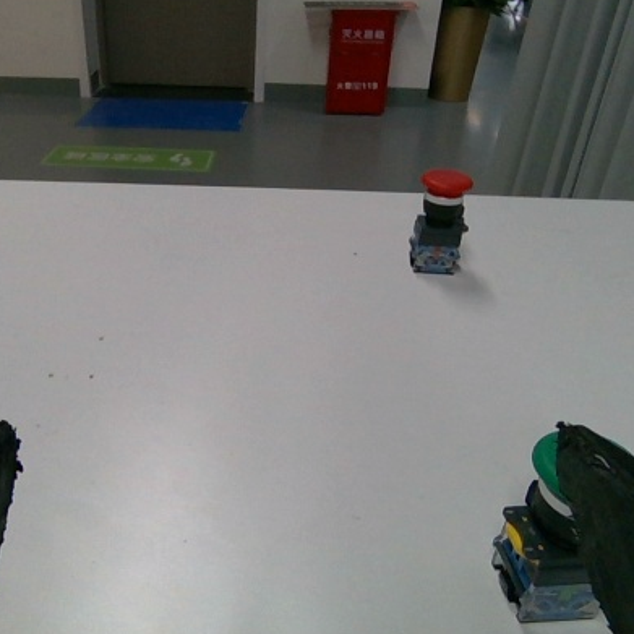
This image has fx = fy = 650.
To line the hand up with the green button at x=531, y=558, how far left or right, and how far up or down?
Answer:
0.103 m to the right, 0.128 m down
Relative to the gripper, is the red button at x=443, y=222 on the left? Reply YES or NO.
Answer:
NO
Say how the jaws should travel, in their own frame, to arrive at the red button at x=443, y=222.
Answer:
0.155 m to the right, 0.123 m down, 0.370 m forward
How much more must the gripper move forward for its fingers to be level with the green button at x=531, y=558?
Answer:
0.078 m
